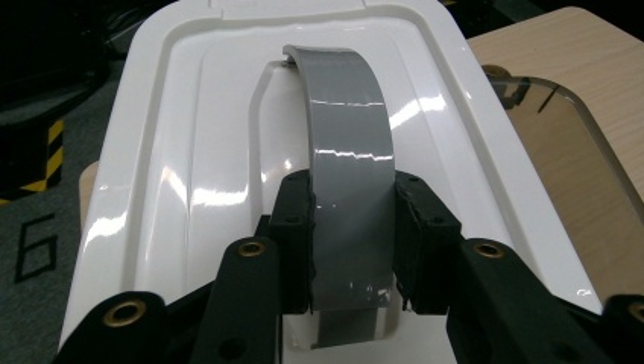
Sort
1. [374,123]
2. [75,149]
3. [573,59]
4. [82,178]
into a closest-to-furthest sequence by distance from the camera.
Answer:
1. [374,123]
2. [82,178]
3. [573,59]
4. [75,149]

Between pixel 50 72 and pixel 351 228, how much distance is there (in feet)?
5.70

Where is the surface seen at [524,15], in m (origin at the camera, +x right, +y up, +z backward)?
(0.922, 0.759, -1.487)

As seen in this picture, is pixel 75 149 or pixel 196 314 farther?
pixel 75 149

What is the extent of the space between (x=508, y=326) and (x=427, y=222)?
2.9 cm

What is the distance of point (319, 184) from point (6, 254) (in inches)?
53.30

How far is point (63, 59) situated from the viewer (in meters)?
1.32

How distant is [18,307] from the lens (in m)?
0.92

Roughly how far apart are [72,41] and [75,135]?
1.233 feet

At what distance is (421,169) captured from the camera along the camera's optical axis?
0.610 ft

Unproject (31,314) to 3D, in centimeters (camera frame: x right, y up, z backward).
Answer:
(-80.5, -36.7, -90.7)

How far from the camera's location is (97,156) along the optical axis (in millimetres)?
1212

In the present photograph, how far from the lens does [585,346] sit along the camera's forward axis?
0.156ft

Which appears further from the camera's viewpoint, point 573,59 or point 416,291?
point 573,59

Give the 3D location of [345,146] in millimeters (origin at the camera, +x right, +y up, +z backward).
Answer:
(7, 11, -99)

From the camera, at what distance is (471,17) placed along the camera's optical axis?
147.3 centimetres

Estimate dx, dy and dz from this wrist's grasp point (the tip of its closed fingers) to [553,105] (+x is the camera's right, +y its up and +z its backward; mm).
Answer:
(179, 70, -153)

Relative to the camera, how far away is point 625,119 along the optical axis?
41.6 centimetres

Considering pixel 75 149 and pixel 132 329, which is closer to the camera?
pixel 132 329

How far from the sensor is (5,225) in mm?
1066

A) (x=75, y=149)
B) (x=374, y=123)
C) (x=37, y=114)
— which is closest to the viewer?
(x=374, y=123)

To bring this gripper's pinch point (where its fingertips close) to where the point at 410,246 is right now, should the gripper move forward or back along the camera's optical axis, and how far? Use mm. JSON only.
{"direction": "back", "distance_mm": 31}

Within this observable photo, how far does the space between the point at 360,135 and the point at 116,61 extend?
181.8cm

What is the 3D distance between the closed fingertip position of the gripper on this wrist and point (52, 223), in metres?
1.31

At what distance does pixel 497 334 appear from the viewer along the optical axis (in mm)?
54

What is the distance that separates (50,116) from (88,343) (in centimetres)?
169.3

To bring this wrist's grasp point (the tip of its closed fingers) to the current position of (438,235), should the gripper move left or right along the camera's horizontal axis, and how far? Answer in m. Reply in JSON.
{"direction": "right", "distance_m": 0.017}
